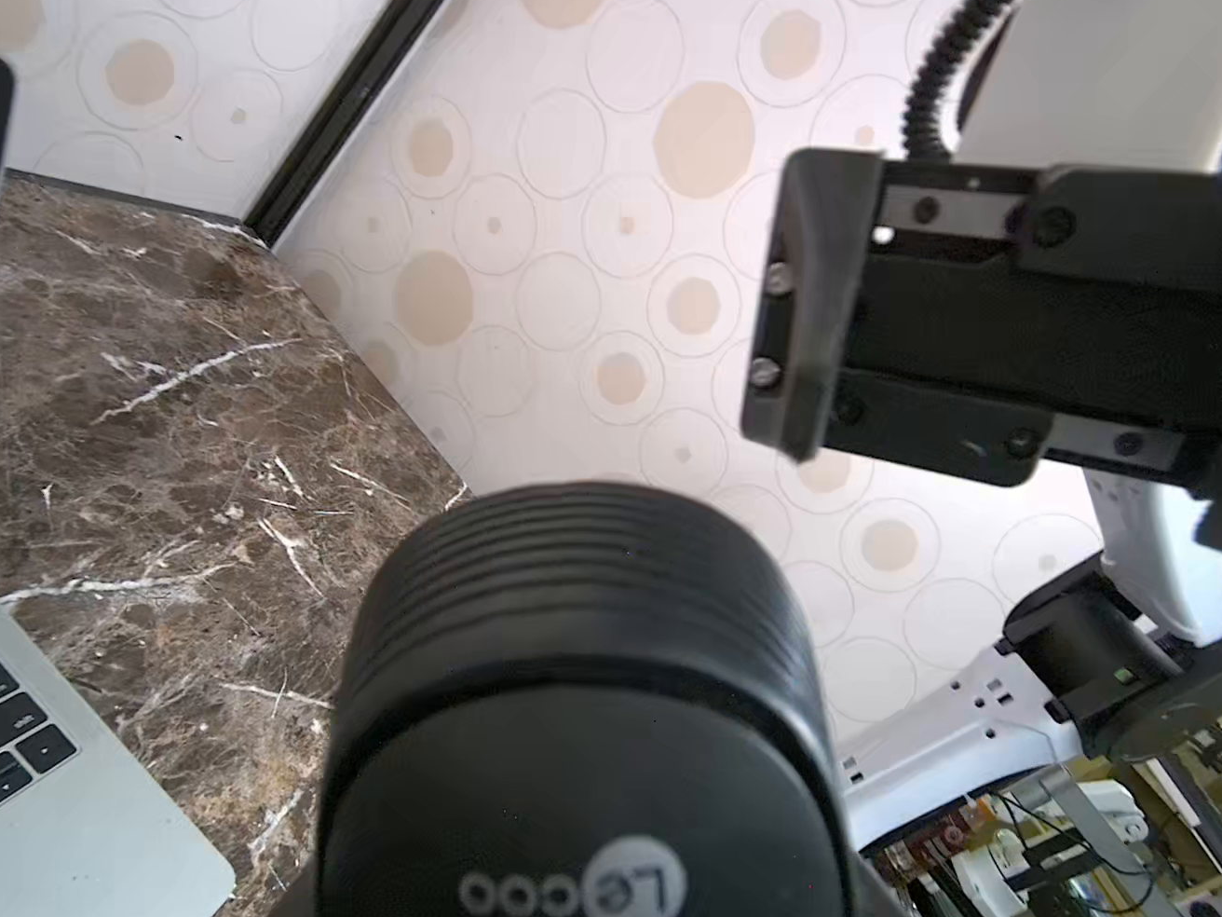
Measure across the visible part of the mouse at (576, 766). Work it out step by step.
True span ≈ 5.0 cm
Edges: (323, 766), (835, 766)
Span in the image = 835 - 323 = 512 px
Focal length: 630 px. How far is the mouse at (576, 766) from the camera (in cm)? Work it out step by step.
Depth = focal length · true span / span in the image = 630 · 5.0 / 512 = 6.2 cm
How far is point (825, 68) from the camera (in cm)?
62.8
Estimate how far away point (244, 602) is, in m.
0.409
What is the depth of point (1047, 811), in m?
0.700
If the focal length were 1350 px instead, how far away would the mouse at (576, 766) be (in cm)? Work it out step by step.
Depth = focal length · true span / span in the image = 1350 · 5.0 / 512 = 13.2 cm
